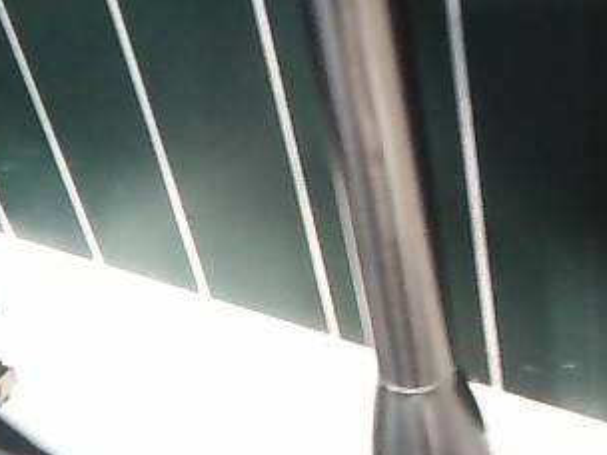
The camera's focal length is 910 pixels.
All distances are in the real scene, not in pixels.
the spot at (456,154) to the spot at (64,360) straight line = 29.8 centimeters
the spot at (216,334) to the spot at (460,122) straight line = 20.4 centimeters
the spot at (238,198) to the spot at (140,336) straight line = 12.2 centimeters
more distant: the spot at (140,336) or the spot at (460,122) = The spot at (140,336)
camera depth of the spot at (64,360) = 52.4 centimeters
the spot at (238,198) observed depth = 41.5 centimeters
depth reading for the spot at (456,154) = 32.1 centimeters
